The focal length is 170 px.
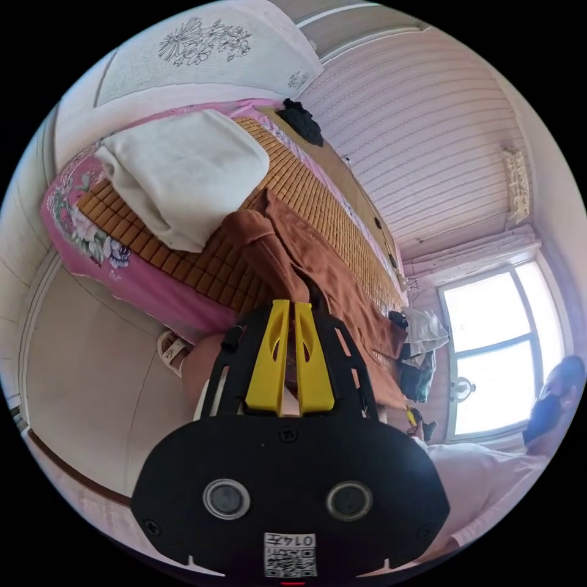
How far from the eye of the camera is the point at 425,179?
1320mm

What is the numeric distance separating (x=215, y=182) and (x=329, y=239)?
20.44 inches

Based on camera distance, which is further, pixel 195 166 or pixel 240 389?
pixel 195 166

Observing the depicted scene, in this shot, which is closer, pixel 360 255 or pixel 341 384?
pixel 341 384

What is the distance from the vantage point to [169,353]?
0.535 metres

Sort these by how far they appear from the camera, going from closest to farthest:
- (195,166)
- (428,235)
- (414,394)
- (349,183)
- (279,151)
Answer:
1. (195,166)
2. (279,151)
3. (414,394)
4. (349,183)
5. (428,235)

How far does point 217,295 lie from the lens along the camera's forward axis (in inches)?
11.83

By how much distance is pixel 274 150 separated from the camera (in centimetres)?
55.6

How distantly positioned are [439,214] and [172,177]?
2.687m

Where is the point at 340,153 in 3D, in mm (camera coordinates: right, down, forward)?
(466, -1544, 1375)

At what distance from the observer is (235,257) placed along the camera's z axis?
0.335 meters

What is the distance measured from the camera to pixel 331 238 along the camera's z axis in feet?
2.216

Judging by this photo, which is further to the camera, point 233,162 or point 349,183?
point 349,183

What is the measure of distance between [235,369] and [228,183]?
29.3 centimetres

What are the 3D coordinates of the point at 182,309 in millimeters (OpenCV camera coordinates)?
(-212, 18, 277)

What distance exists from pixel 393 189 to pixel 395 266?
95.9 centimetres

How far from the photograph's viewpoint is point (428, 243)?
2.034 m

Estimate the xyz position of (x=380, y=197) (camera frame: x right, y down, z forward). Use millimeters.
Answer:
(1004, -1237, 1704)

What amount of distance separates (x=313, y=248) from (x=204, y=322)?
39.1 cm

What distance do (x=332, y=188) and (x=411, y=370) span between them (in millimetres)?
1246

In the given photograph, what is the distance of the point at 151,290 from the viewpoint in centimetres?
24.0

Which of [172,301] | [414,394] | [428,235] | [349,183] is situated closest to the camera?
[172,301]

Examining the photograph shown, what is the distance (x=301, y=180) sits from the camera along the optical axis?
0.639 meters
